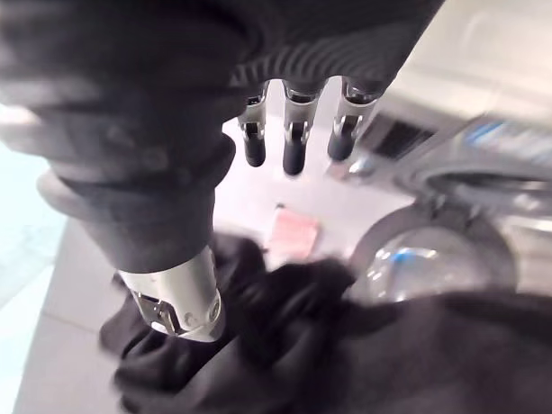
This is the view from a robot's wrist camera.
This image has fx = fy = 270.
How far apart are point (152, 224) and point (504, 229) in real space, point to point (cm)? A rough figure will do. Number only.
85

Guess how far point (477, 251) is from the lens. Give it in cm. A rough figure will do. Number only.
68

Measure how far point (275, 56) and point (207, 77) are from each other. Give it in cm. A rough figure will do. Number only.
2

